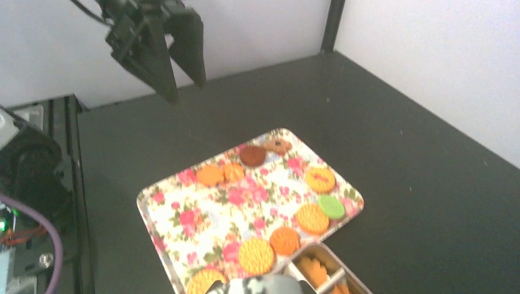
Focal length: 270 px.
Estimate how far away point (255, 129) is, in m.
0.538
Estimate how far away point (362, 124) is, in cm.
56.3
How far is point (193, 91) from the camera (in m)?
0.626
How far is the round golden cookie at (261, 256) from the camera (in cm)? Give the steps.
True span ≈ 4.7 cm
Edges: (238, 256), (274, 256)
Span in the image = 274 - 238 = 36 px
Distance = focal length × true span / span in the image = 270 × 4.7 / 36 = 35.2 cm
